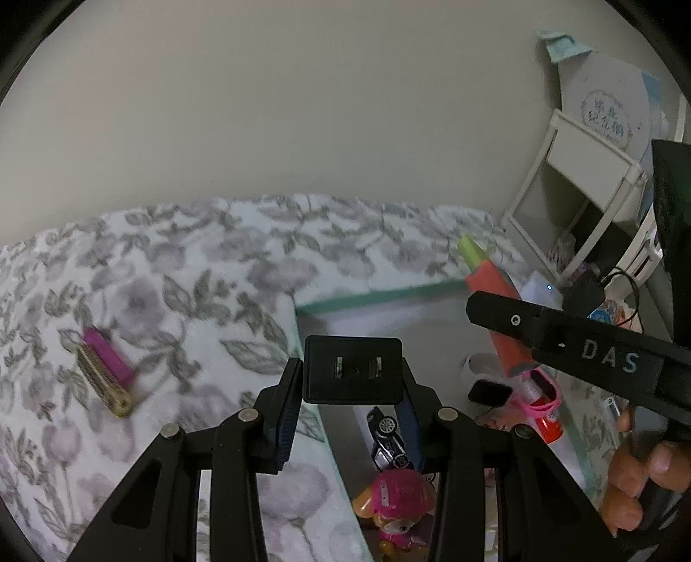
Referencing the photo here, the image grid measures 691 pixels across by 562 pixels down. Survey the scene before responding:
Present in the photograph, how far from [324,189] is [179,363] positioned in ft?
1.028

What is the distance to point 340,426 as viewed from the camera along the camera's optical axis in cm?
17.9

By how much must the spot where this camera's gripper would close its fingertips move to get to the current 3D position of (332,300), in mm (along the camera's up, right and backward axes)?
(32, -9, -87)

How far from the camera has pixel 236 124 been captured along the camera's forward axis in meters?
0.279

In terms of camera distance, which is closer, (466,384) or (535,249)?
(466,384)

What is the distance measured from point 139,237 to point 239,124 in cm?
19.9

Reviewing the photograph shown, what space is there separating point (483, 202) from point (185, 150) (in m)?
0.539

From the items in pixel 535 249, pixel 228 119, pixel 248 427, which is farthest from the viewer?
pixel 535 249

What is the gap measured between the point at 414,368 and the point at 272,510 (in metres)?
0.164

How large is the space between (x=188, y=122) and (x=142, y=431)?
361 mm

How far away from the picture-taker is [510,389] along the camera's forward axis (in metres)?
0.179

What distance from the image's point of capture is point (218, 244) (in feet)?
0.905

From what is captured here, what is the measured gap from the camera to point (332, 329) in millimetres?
231

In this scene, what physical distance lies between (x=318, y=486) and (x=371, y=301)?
16.0 centimetres

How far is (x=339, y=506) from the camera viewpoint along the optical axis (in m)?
0.143

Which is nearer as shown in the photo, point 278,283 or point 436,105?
point 278,283

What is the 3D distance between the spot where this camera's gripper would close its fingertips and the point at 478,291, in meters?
0.084

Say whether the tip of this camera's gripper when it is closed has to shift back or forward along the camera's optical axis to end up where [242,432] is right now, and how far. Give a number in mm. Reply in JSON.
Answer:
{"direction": "back", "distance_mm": 64}

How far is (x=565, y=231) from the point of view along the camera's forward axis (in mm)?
564

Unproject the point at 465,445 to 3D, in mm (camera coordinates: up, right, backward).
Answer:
(-41, 34, -60)

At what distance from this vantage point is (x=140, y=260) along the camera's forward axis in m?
0.241

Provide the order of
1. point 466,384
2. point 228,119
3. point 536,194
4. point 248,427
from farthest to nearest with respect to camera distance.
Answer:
point 536,194
point 228,119
point 466,384
point 248,427

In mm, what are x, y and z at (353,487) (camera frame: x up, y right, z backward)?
(-133, 6, -151)

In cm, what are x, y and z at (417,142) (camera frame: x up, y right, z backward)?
(24.1, 11.5, -35.3)

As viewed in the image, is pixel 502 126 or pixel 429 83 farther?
pixel 502 126

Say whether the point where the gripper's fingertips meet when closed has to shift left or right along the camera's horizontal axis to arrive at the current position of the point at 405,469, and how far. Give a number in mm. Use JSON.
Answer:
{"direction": "right", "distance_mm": 36}

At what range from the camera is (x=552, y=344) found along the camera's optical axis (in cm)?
6.8
